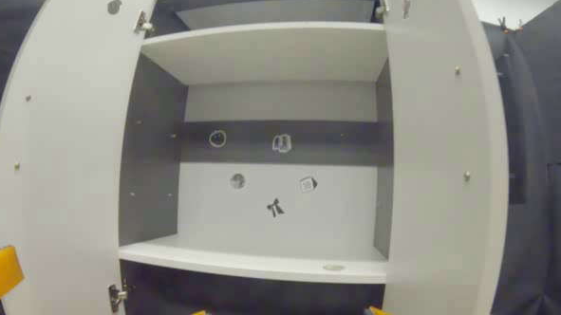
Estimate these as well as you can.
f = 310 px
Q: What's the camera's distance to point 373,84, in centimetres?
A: About 71.6 centimetres.
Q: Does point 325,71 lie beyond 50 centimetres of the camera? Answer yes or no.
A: yes
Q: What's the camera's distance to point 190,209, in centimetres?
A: About 75.5 centimetres.
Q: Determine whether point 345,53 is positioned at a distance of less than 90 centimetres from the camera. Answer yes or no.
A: yes
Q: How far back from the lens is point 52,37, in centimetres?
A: Looks like 31.2 centimetres.
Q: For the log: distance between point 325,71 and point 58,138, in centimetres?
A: That's roughly 55.7 centimetres.
